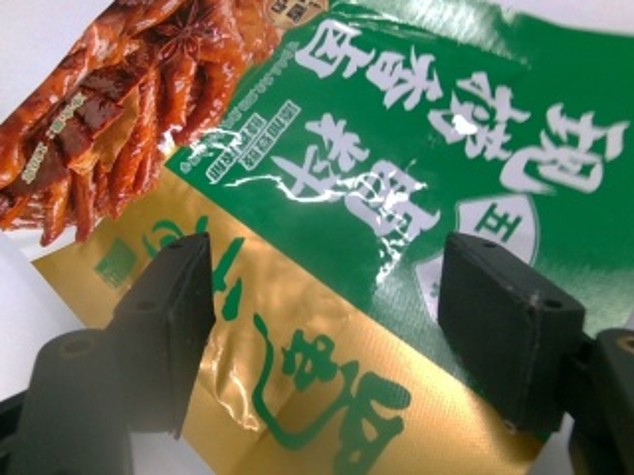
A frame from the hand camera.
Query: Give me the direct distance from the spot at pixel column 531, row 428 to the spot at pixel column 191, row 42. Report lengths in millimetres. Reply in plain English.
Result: The actual distance between the spot at pixel column 531, row 428 and the spot at pixel column 191, row 42 is close to 161 mm.
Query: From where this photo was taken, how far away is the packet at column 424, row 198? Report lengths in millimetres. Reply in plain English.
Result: The estimated depth of the packet at column 424, row 198 from the camera is 121 mm.
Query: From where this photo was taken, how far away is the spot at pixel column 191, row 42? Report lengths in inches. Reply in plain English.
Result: From the lens, the spot at pixel column 191, row 42 is about 6.3 in away.
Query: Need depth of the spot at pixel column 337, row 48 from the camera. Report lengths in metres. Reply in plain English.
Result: The camera sees the spot at pixel column 337, row 48 at a depth of 0.142 m.
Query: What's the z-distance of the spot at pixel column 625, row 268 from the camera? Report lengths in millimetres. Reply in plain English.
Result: The distance from the camera to the spot at pixel column 625, row 268 is 104 mm.
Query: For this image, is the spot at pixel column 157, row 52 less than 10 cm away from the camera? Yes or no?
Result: No
